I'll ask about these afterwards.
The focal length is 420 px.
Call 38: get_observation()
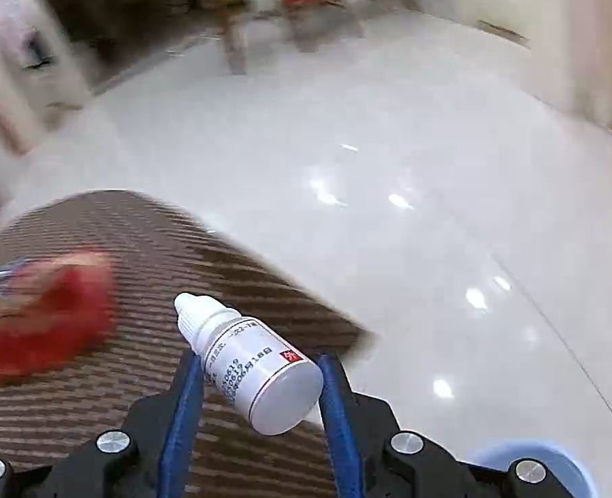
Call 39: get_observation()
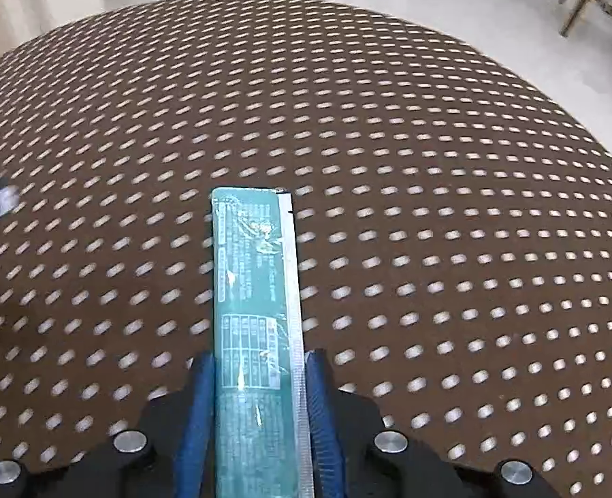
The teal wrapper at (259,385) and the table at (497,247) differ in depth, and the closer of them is the teal wrapper.
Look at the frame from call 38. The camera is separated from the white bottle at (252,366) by 10.7 cm.
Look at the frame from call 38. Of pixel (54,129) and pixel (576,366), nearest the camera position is pixel (576,366).
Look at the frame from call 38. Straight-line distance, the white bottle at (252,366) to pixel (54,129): 453.4 cm.
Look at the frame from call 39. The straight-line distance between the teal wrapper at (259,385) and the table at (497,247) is 11.4 cm.
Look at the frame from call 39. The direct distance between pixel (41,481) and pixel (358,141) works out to 18.1 cm.
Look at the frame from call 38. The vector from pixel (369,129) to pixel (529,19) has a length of 84.1 cm.
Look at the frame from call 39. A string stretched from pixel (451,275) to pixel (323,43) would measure 17.1 cm.
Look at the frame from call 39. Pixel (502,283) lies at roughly 15.6 cm from the camera.
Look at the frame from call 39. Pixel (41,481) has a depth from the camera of 5.6 cm.
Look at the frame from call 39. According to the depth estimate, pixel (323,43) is 24.5 cm from the camera.
